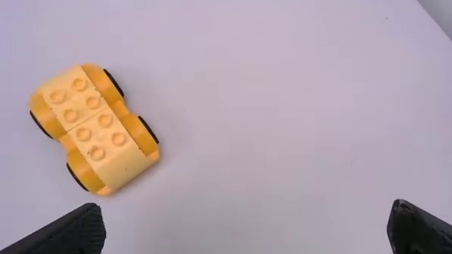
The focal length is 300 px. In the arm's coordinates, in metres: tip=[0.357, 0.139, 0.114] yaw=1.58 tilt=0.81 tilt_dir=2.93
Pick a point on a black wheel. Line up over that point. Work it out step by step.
Black wheel: pixel (32, 116)
Going straight down, the gripper lands at: (204, 216)
Offset right in the picture ≈ -0.124 m
Offset up in the picture ≈ 0.066 m
Picture right, in the arm's axes = (cos(yaw), sin(yaw)) = (cos(1.58), sin(1.58)) = (-0.009, 1.000)
Picture up, in the arm's axes = (-sin(yaw), cos(yaw)) = (-1.000, -0.009)
Move = offset right × picture right + offset up × picture up = -0.124 × (-0.009, 1.000) + 0.066 × (-1.000, -0.009) = (-0.065, -0.125) m
Goal = tip + move = (0.357, 0.139) + (-0.065, -0.125) = (0.292, 0.014) m
Distance to move = √((-0.065)² + (-0.125)²) = 0.141 m
Already lined up (within 0.02 m)? 0.141 ≥ 0.02, so no
